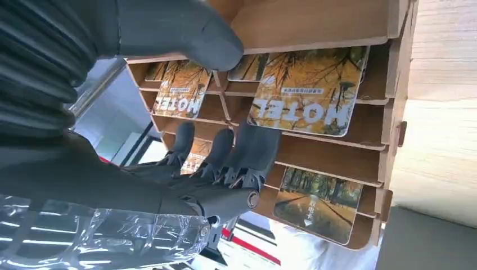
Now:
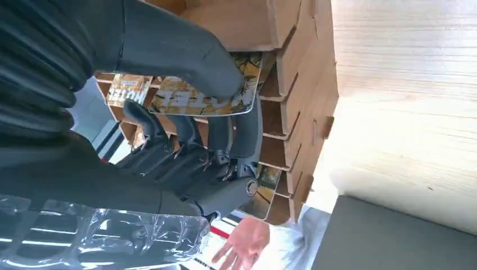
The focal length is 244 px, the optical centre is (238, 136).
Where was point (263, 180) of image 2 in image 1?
[339, 197]
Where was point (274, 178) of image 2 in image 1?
[354, 195]
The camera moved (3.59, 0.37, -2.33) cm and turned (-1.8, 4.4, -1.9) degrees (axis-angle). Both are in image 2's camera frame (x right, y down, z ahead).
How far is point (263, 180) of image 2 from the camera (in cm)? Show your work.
In image 1: (339, 197)
Lens distortion: small
Without the rotation = (339, 197) rotated by (1.8, -4.4, 1.9) degrees = (315, 190)
Shift in x = 315 − 263 = 52 px
Pixels from centre = 315 − 238 = 77 px
Depth = (focal length × move right − pixels from centre × move ahead) / shift = (244 × 3.59 − 77 × (-2.33)) / 52 = (875.96 − (-179.41)) / 52 = 1055.37 / 52 = 20.3 cm
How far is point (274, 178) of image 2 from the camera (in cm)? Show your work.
In image 1: (354, 195)
Lens distortion: small
Without the rotation = (354, 195) rotated by (1.8, -4.4, 1.9) degrees = (329, 189)
Shift in x = 329 − 274 = 55 px
Pixels from centre = 329 − 238 = 91 px
Depth = (focal length × move right − pixels from centre × move ahead) / shift = (244 × 3.59 − 91 × (-2.33)) / 55 = (875.96 − (-212.03)) / 55 = 1087.99 / 55 = 19.8 cm
